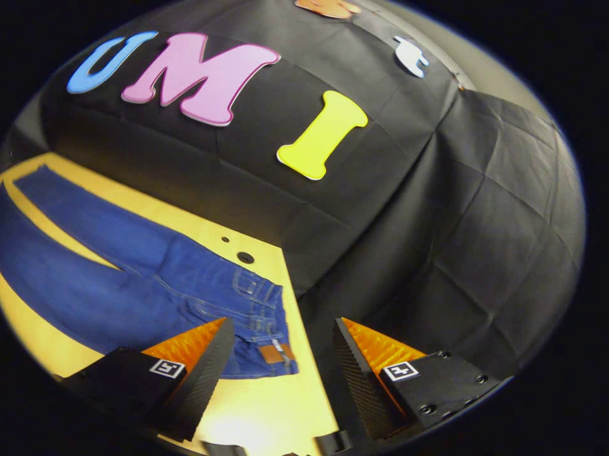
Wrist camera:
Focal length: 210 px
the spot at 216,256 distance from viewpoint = 19.3 inches
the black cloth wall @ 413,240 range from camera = 29.1 inches
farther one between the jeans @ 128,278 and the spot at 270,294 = The spot at 270,294
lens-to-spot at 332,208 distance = 28.6 inches
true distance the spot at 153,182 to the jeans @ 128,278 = 14.3 inches
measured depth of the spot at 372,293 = 31.1 inches
